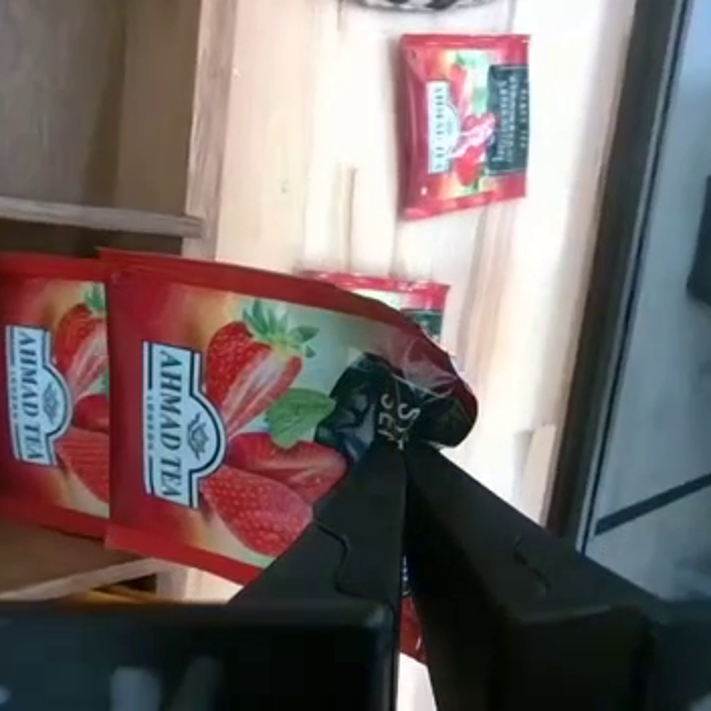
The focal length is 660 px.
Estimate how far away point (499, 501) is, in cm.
8.2
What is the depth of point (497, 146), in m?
0.268
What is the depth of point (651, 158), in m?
0.327
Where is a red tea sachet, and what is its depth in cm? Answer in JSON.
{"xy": [463, 118], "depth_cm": 24.9}
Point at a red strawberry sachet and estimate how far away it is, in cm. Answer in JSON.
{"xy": [265, 360], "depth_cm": 11.8}
